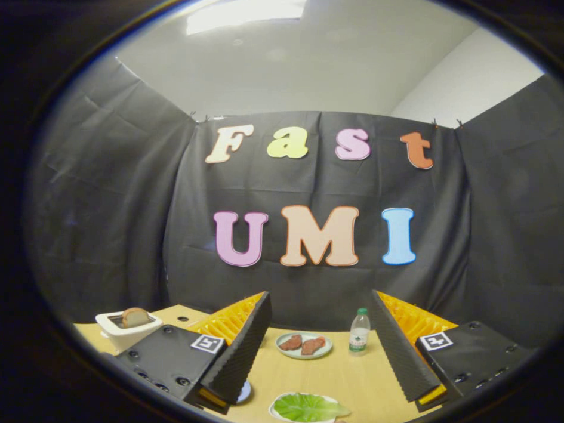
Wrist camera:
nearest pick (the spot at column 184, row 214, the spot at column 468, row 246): spot at column 468, row 246
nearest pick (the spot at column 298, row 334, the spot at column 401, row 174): spot at column 298, row 334
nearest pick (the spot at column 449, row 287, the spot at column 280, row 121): spot at column 449, row 287
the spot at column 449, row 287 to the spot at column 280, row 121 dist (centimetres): 146.0
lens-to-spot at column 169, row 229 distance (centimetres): 105.7
